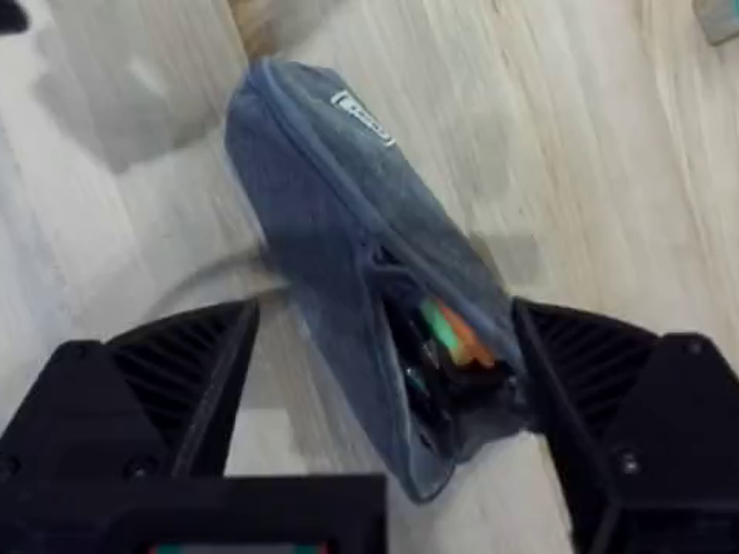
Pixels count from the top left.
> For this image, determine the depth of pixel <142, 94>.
Around 31.4 centimeters.
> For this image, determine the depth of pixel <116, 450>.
Around 11.7 centimeters.
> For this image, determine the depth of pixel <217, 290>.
Around 32.5 centimeters.
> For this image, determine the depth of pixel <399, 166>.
Around 26.5 centimeters.
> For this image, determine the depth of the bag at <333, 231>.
Around 25.0 centimeters.
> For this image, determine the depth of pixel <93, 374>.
Around 13.9 centimeters.
